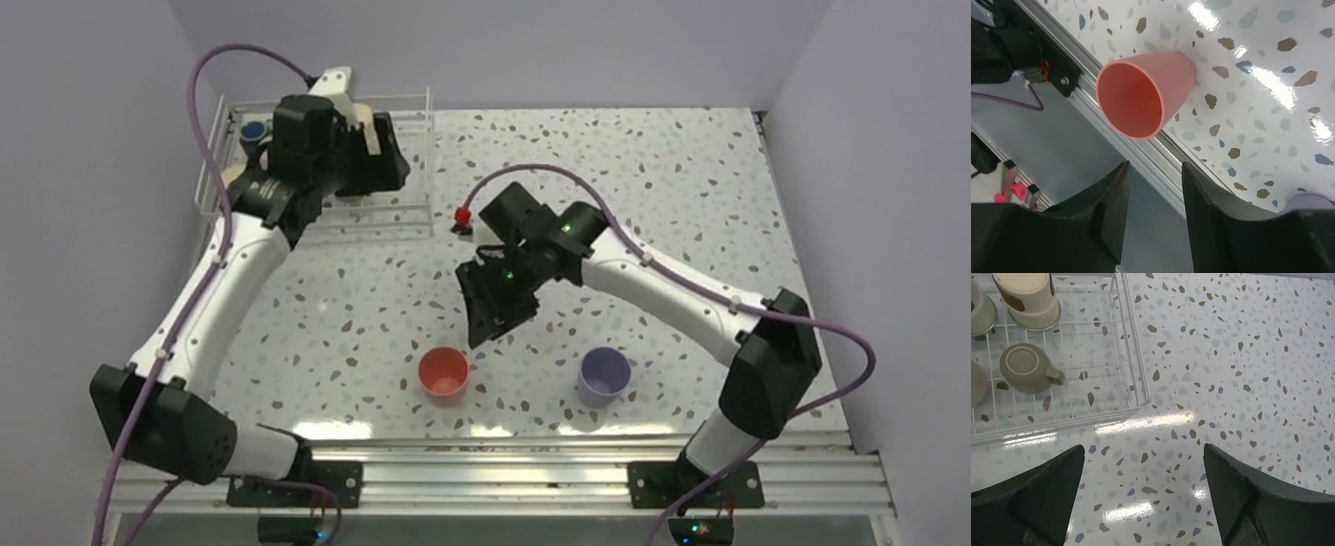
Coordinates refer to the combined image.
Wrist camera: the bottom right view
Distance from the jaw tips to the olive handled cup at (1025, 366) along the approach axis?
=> 0.157 m
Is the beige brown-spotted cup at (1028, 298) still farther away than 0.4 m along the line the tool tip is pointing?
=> No
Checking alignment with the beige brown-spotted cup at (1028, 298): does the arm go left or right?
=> Left
